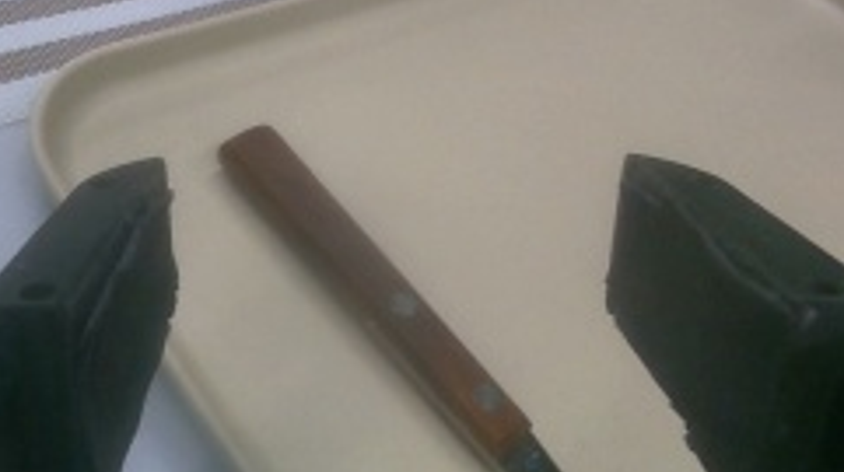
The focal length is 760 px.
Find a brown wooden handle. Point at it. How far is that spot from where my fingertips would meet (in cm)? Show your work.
Where the fingertips would meet: pixel (383, 215), depth ~ 11.4 cm
Brown wooden handle: pixel (260, 155), depth ~ 19.7 cm
Ahead = object depth - fingertip depth = 19.7 - 11.4 = 8.3 cm
Right of the fingertips ~ -2.5 cm
Down from the fingertips ~ -1.0 cm
Distance = sqrt(ahead**2 + right**2 + down**2) = sqrt(8.3**2 + (-2.5)**2 + (-1.0)**2) = 8.7 cm
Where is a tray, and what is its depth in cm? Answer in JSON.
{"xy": [464, 82], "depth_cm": 25.4}
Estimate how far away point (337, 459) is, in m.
0.158
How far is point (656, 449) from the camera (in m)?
0.179
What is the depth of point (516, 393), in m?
0.180
